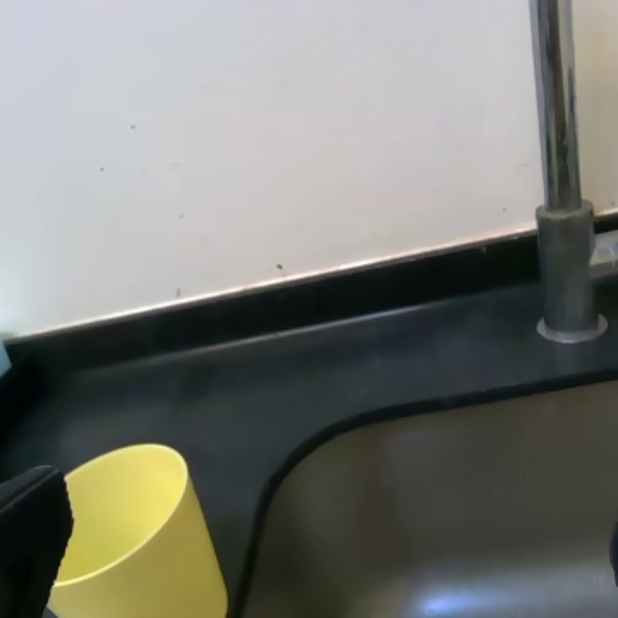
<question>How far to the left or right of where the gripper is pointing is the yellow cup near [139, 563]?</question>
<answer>Left: 7.8 cm.</answer>
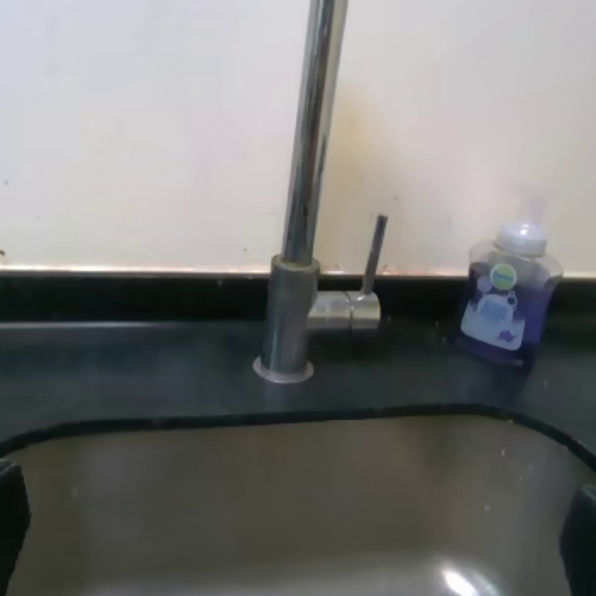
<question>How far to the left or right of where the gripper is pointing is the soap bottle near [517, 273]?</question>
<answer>Right: 18.5 cm.</answer>
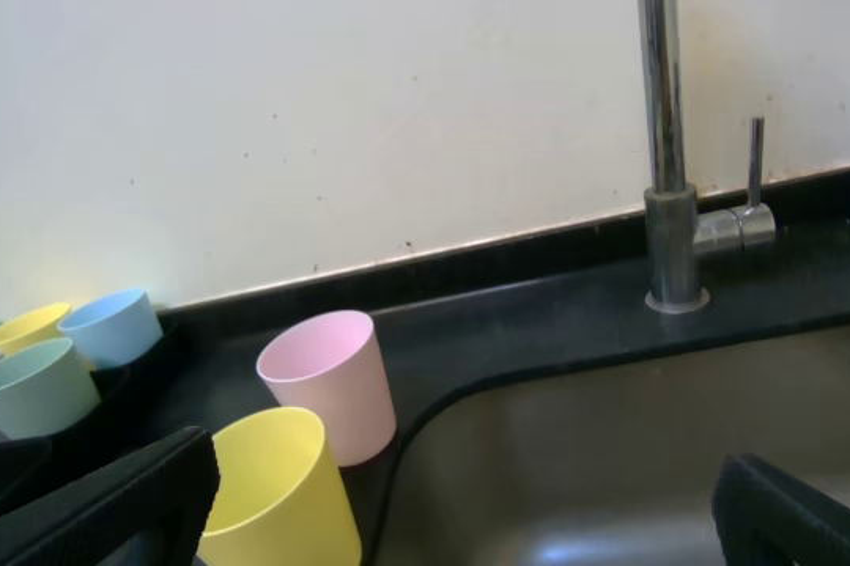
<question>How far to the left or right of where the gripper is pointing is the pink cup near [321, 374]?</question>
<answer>Left: 8.5 cm.</answer>
